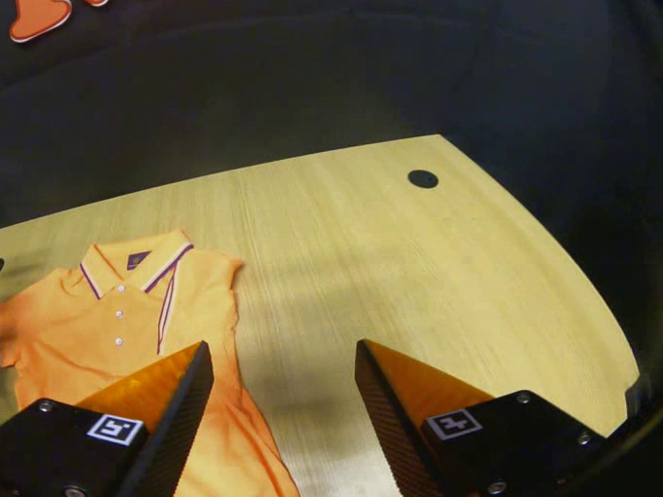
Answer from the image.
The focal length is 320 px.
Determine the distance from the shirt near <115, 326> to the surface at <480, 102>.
Roughly 75.9 centimeters in a straight line.
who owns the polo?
can't tell from a photo
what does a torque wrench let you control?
how tightly a fastener is turned
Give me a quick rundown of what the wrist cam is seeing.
An orange polo shirt lies on a light wood-grain table, on the left side of the view. The gripper's two black and orange fingers, each with a square marker, come in from the bottom. Behind the table is a dark backdrop with part of some orange shapes at the top left.
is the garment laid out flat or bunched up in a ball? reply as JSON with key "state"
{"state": "laid out flat"}
